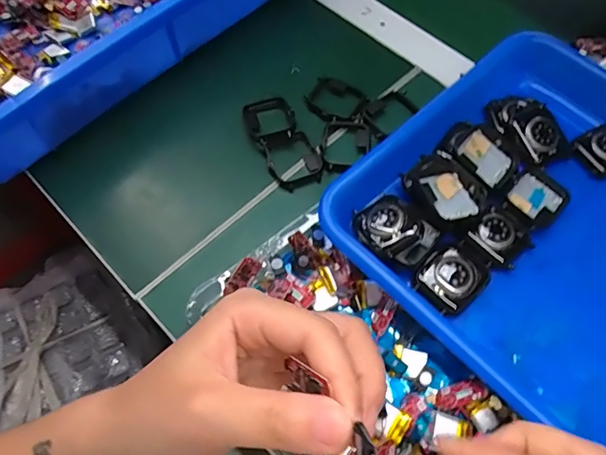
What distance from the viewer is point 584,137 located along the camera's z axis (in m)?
0.329

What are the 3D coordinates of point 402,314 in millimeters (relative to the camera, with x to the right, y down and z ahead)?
(62, 54, 282)

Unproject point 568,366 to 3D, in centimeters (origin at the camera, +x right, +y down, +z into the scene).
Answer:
(15.5, 8.1, 26.4)

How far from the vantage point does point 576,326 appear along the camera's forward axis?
0.274 meters

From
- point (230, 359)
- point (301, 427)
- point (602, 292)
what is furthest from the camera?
point (602, 292)

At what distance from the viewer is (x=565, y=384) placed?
26.0 cm

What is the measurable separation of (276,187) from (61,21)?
25.3 centimetres

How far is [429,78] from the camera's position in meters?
0.388

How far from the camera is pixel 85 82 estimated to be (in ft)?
1.094

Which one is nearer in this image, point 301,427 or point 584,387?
point 301,427

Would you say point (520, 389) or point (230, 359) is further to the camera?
point (520, 389)

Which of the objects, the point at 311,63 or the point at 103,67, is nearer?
the point at 103,67

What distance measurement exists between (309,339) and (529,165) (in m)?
0.234

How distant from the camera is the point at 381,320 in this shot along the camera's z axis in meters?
0.282

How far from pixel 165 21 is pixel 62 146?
0.422 feet

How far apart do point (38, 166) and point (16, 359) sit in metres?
0.623

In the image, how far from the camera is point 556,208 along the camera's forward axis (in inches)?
12.08

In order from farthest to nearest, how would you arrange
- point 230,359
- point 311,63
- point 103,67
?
point 311,63 > point 103,67 > point 230,359

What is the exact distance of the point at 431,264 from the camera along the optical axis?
288 millimetres

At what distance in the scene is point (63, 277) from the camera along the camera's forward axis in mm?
940

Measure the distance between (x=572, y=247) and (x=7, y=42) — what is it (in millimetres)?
476

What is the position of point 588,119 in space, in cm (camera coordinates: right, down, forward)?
(22.3, -8.4, 35.3)

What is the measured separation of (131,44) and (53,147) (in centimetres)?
10.3
